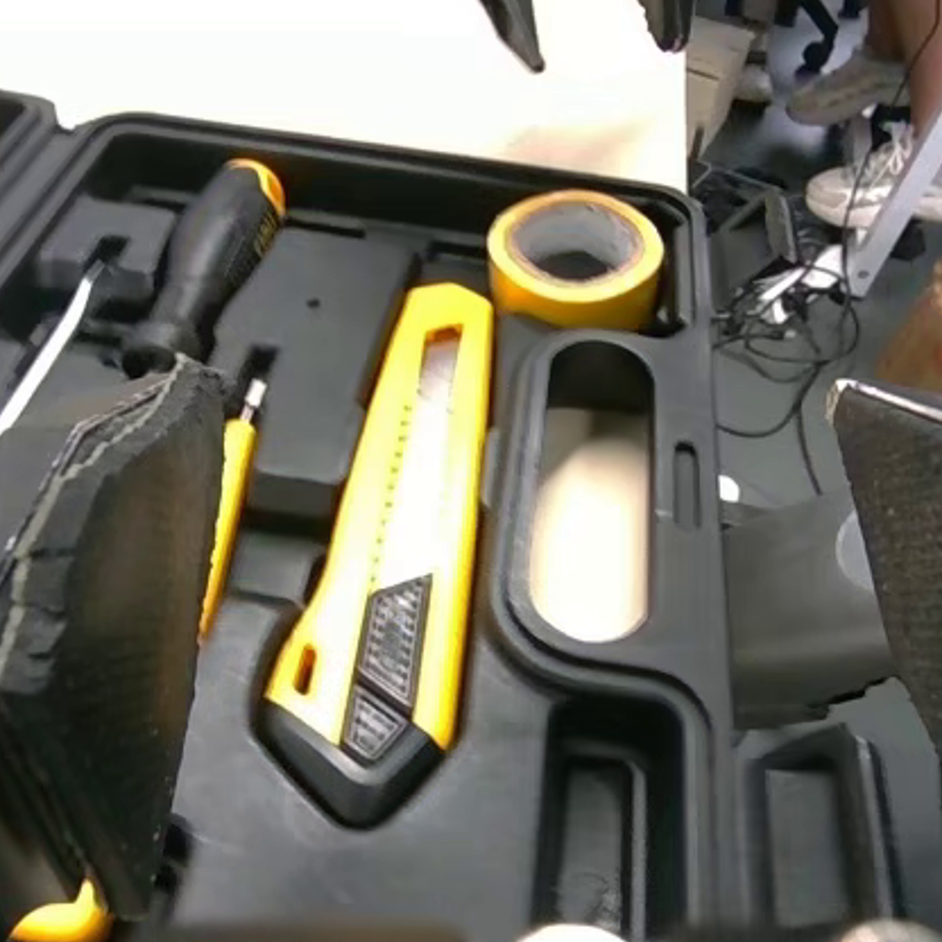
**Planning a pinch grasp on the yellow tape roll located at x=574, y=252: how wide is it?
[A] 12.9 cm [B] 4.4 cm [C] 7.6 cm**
B

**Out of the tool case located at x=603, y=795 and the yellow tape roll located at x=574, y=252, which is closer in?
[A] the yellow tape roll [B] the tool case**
B

